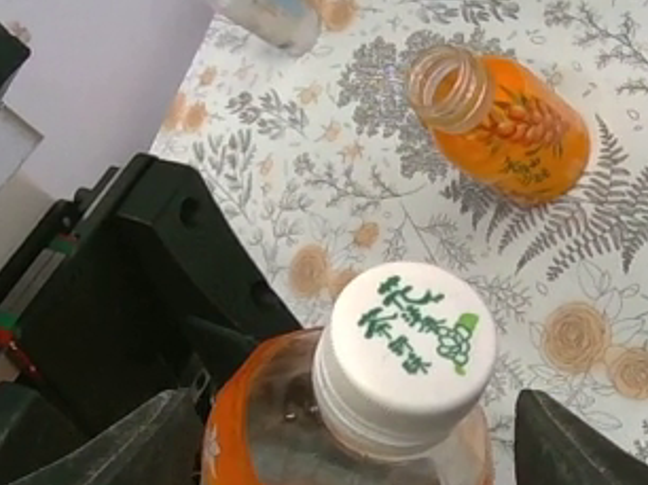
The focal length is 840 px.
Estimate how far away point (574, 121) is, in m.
0.461
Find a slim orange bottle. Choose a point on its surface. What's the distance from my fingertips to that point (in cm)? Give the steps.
Where the fingertips would meet: at (353, 413), depth: about 14.9 cm
Slim orange bottle: at (490, 111), depth: about 41.4 cm
Ahead = object depth - fingertip depth = 41.4 - 14.9 = 26.5 cm
Right of the fingertips: about 6.6 cm
Down from the fingertips: about -11.6 cm
Straight-line distance = sqrt(ahead^2 + right^2 + down^2) = sqrt(26.5^2 + 6.6^2 + (-11.6)^2) = 29.7 cm
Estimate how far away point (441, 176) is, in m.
0.542
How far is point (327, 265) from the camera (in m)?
0.591
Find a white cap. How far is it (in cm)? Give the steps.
Pixel: (405, 358)
Edges: (358, 449), (446, 273)
Size in pixels = sqrt((446 - 358)^2 + (449 - 273)^2) = 197 px
True size: about 3.6 cm
Depth = focal length * true size / size in pixels = 840 * 3.6 / 197 = 15.4 cm
